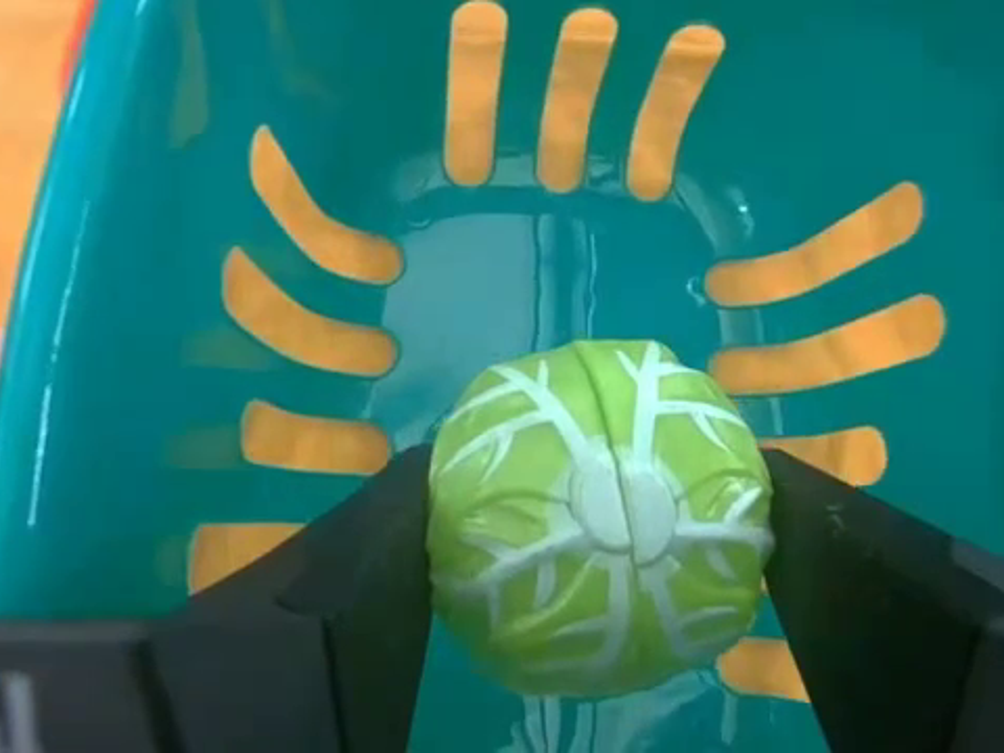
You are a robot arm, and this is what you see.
the bumpy green vegetable est. width: 4 centimeters
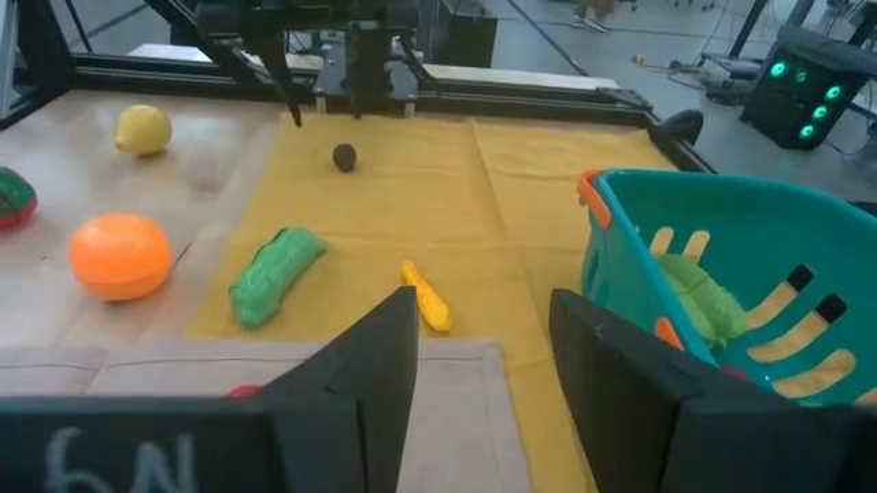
the green cucumber at pixel column 291, row 252 est. width: 3 centimeters
